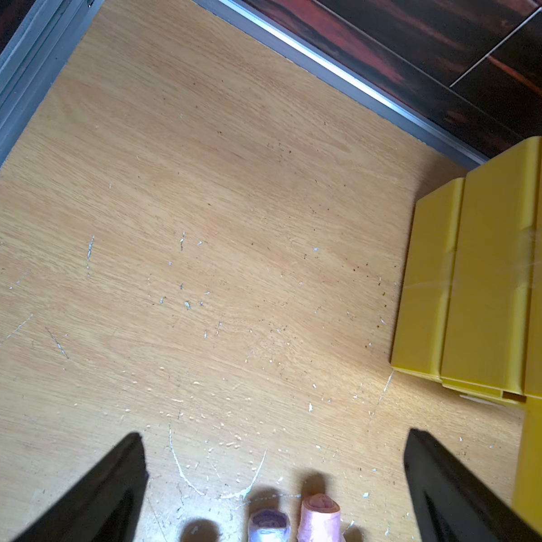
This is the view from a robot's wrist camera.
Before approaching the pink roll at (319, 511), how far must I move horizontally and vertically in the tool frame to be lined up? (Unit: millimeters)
right 44 mm; down 225 mm

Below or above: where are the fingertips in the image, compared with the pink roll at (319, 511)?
above

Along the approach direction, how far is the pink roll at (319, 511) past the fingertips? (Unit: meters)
0.098 m

